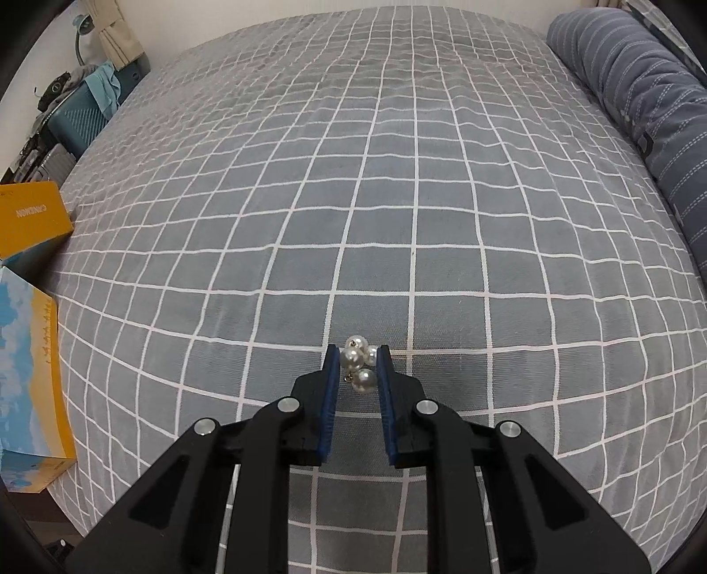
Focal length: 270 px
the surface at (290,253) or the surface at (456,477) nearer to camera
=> That would be the surface at (456,477).
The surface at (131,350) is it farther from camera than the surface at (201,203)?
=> No
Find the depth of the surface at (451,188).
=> Depth: 8.3 inches.
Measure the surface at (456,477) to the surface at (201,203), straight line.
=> They're about 11.4 inches apart.
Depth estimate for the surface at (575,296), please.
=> Maybe 6.1 inches.
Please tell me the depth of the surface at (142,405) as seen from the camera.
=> It's about 5.6 inches away.
